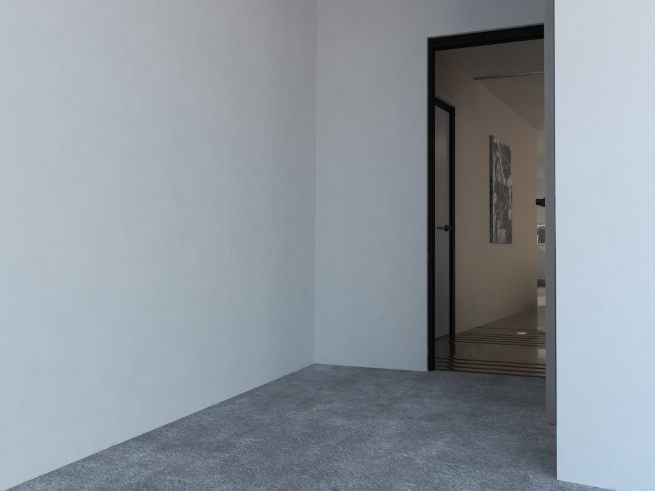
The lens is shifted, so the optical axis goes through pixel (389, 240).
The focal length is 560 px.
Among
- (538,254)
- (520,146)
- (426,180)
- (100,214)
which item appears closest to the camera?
(100,214)

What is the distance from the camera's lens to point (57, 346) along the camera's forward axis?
74.5 inches

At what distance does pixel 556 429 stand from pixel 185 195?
1888mm

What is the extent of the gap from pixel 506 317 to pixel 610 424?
191 inches

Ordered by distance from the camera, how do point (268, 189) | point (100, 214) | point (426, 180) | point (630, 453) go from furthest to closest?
point (426, 180)
point (268, 189)
point (100, 214)
point (630, 453)

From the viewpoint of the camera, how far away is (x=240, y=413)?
100 inches

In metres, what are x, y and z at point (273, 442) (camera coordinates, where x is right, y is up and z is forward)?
(-0.45, -0.78, 2.16)

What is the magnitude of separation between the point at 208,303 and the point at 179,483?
1.03m

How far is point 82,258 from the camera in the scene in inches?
78.4

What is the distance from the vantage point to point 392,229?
3579mm

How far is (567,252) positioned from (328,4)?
107 inches

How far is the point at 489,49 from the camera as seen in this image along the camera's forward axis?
4864 millimetres

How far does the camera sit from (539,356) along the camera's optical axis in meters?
4.02

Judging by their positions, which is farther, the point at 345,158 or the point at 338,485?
the point at 345,158

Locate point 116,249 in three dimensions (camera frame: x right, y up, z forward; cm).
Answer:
(-104, -3, 214)

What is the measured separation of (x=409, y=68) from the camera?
3570 millimetres

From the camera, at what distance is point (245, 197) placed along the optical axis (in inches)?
117

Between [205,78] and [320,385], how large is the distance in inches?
67.0

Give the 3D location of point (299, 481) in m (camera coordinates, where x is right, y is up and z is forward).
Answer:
(-0.29, -0.77, 1.79)

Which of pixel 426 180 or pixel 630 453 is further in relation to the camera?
pixel 426 180

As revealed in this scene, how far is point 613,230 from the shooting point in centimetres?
175

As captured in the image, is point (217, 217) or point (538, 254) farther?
point (538, 254)

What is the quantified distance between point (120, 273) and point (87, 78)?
2.36ft
